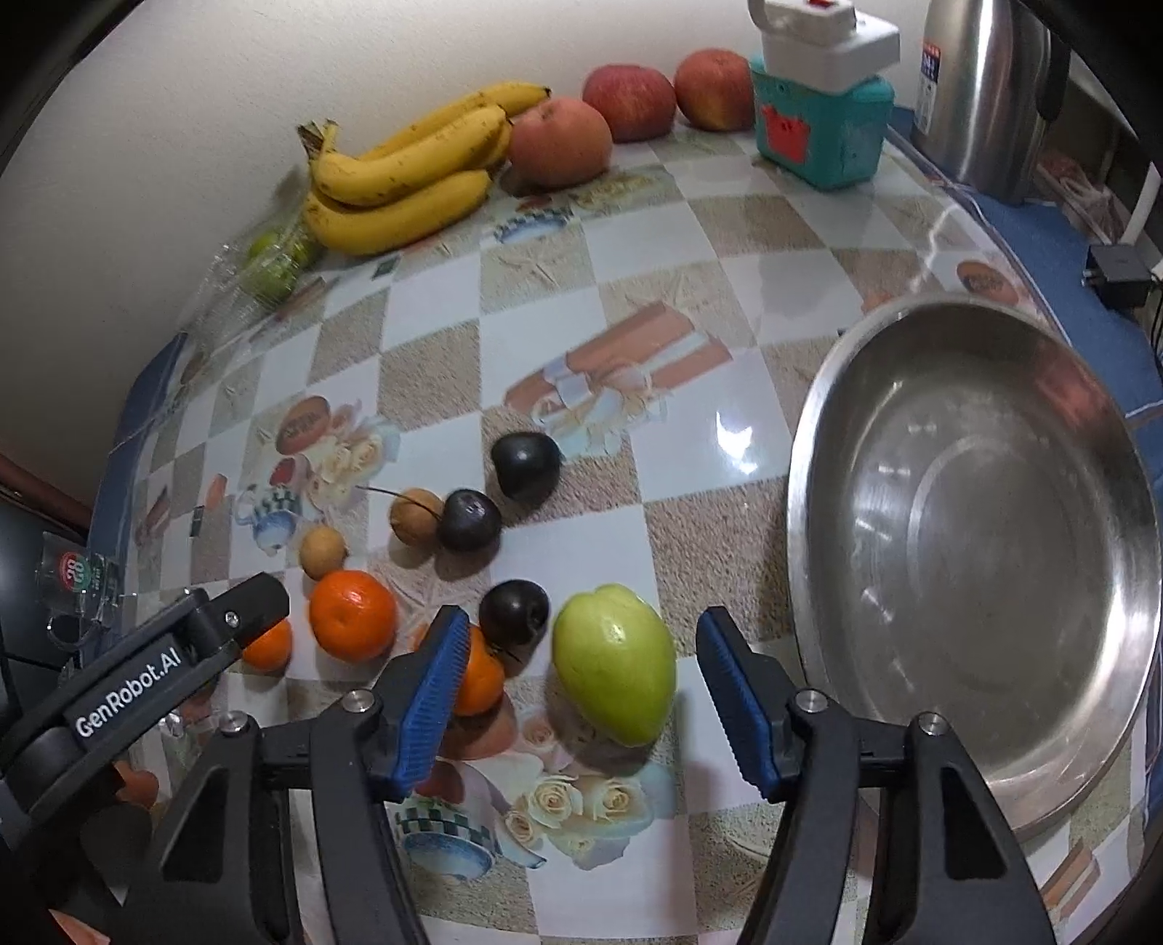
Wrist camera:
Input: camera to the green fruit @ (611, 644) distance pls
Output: around 12.5cm
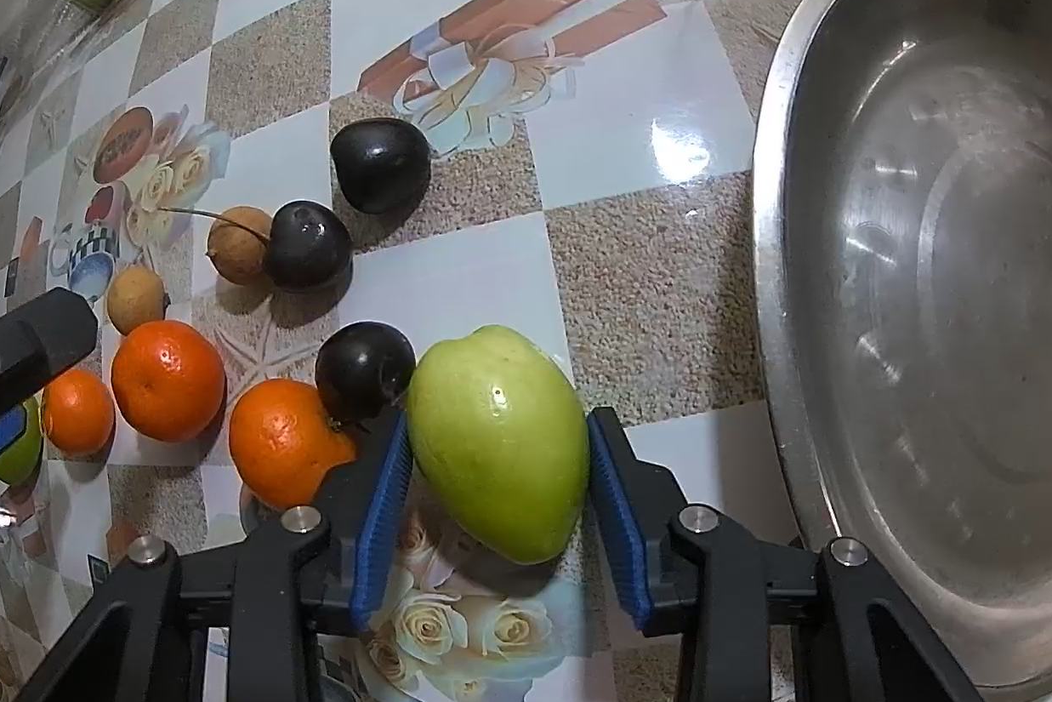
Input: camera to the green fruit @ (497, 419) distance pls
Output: around 10.0cm
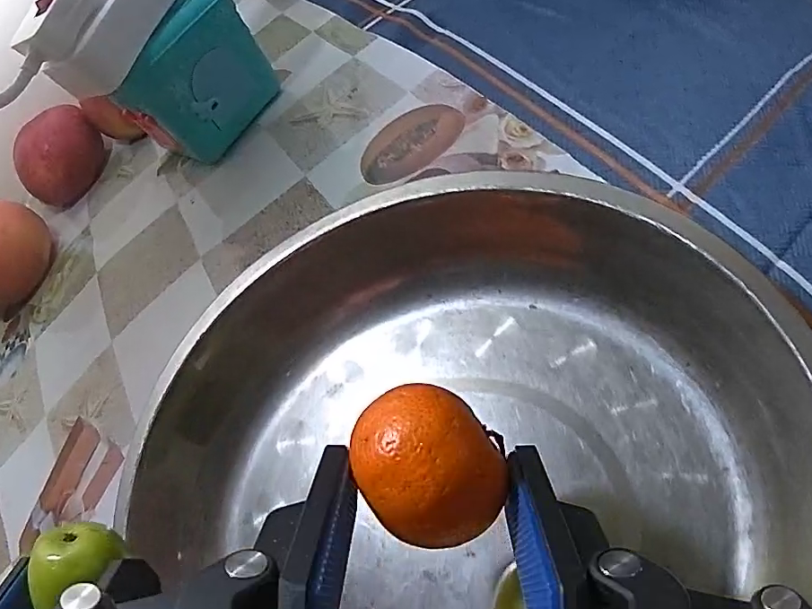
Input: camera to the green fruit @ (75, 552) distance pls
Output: around 11.2cm
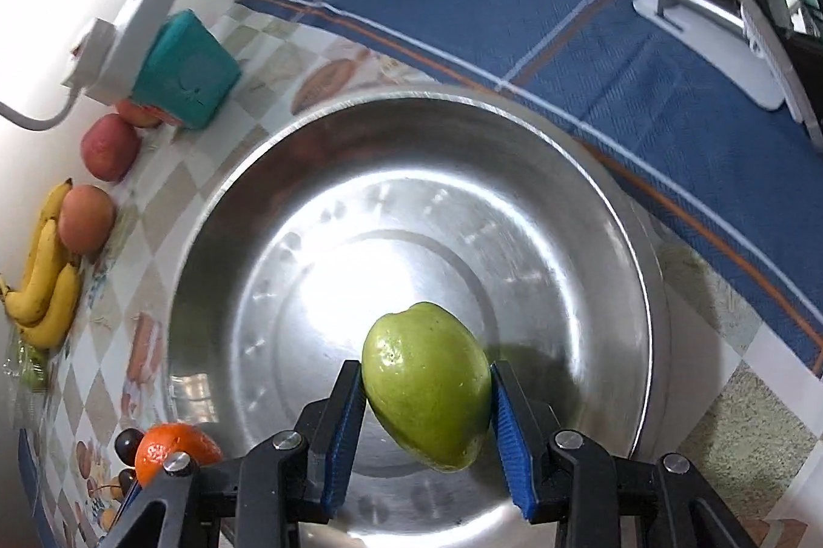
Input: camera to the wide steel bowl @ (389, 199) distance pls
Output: around 17.7cm
